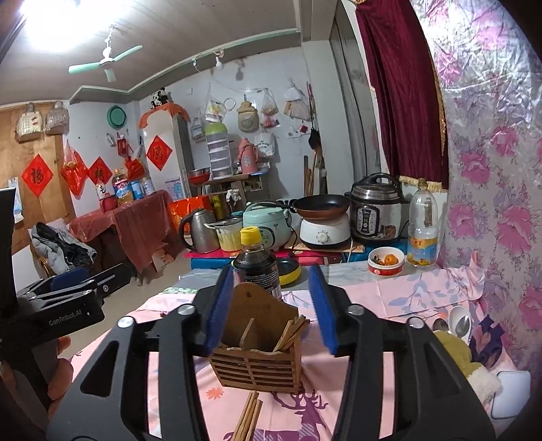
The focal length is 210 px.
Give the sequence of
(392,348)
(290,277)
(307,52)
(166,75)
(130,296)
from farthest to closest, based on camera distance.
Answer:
(166,75)
(307,52)
(130,296)
(290,277)
(392,348)

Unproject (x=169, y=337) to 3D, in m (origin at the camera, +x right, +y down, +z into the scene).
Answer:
(-0.039, 0.046, 0.064)

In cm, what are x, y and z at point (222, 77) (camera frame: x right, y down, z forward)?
(-60.6, -173.5, 211.7)

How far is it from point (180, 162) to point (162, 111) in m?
0.702

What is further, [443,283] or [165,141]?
[165,141]

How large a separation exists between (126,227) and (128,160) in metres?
1.504

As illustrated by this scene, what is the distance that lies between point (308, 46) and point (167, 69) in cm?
163.6

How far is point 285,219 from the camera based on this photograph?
3.022ft

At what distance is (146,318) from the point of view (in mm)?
495

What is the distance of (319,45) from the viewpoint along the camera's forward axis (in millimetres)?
1654

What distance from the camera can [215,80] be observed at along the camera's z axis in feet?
7.034

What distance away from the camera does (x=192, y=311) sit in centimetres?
7.9

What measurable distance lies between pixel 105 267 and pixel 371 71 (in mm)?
2890

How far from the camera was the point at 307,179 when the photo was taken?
2334 millimetres

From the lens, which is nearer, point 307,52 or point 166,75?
point 307,52

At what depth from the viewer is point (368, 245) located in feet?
2.654

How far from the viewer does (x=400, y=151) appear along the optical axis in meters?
0.791
